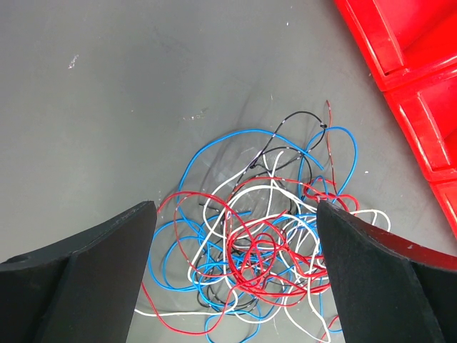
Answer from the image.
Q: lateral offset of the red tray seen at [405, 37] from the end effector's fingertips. right: 17.9 centimeters
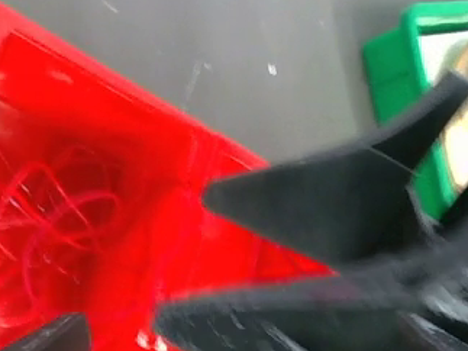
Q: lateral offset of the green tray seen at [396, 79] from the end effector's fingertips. right: 13.5 centimeters
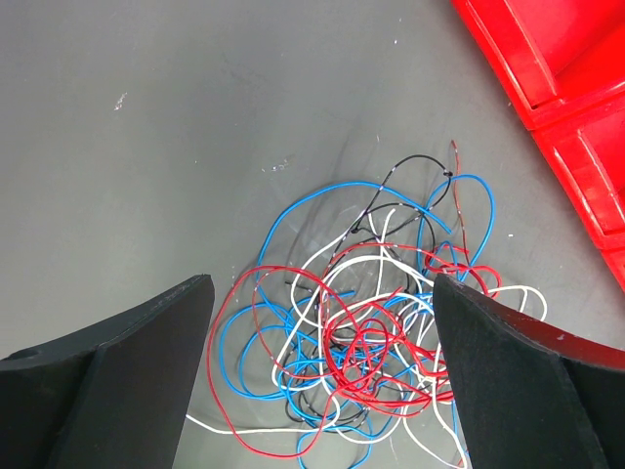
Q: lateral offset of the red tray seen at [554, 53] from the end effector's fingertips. right: 18.3 centimeters
